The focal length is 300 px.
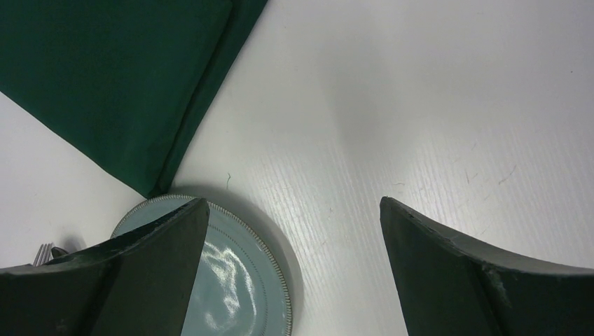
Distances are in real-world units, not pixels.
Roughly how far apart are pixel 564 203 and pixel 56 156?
50.9 cm

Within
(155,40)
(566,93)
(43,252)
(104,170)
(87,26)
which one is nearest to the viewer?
(566,93)

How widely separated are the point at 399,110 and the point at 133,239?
8.69 inches

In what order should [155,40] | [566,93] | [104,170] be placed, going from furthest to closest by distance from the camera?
1. [104,170]
2. [155,40]
3. [566,93]

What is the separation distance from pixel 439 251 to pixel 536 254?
21.6 cm

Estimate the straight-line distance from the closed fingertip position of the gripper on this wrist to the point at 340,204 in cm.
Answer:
13.3

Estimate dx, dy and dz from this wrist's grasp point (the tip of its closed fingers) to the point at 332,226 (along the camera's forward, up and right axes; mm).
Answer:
(130, -36, 36)

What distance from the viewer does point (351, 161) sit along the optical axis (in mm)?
267

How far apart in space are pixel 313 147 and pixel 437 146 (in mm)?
104

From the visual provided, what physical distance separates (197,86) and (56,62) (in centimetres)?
17.4

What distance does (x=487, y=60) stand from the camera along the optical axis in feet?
0.752

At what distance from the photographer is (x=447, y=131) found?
0.243m

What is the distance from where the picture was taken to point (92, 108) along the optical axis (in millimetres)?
308

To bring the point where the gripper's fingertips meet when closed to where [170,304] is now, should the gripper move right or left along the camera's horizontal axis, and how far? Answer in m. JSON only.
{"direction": "left", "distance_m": 0.042}

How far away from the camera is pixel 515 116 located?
0.229 meters

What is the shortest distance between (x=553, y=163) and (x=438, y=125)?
0.087m

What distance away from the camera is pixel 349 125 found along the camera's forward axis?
26.3cm

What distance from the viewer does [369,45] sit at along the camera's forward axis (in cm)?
25.0

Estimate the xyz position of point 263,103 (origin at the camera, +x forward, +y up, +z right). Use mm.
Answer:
(281, 61, -29)

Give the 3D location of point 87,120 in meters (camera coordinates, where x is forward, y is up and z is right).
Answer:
(0.311, 0.051, -0.216)

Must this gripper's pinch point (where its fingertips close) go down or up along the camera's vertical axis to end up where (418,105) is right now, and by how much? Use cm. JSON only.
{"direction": "up", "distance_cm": 6.9}

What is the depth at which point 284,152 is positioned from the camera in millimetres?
282

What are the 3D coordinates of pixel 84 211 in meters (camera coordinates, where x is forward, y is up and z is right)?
(0.358, -0.050, -0.252)

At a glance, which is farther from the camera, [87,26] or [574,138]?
[87,26]

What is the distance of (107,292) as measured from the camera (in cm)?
7.1

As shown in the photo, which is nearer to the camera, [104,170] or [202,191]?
[202,191]

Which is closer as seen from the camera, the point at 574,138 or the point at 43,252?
the point at 574,138
